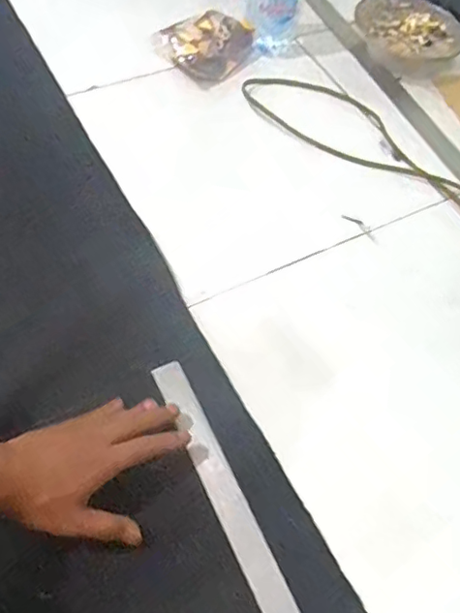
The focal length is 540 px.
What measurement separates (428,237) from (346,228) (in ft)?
0.35

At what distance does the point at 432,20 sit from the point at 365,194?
1.232 ft

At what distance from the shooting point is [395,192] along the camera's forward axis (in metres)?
0.72

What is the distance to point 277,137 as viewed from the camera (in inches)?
30.34

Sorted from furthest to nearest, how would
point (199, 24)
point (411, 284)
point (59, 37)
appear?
point (59, 37) → point (199, 24) → point (411, 284)

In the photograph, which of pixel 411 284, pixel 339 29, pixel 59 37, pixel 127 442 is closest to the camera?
pixel 127 442

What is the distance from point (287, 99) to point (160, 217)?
286mm

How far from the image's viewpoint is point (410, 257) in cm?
68.0

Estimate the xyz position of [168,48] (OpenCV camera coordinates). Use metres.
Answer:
(-0.094, -0.392, 0.840)

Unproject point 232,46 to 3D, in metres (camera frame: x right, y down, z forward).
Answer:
(0.005, -0.396, 0.840)

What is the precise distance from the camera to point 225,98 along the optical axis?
0.80 metres

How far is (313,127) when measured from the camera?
783 mm

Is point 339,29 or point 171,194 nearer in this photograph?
point 171,194

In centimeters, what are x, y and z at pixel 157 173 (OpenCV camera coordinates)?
(-9.5, -17.5, 72.3)

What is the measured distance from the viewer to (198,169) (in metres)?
0.74

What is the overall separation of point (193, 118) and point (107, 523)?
55.7 cm

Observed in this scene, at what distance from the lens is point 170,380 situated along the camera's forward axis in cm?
57.3

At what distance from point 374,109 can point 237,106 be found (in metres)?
0.20

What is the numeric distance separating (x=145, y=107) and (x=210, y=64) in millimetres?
120

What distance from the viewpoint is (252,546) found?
48.9cm

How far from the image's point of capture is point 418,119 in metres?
0.81

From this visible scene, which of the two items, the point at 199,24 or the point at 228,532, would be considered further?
the point at 199,24

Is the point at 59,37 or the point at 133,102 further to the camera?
the point at 59,37
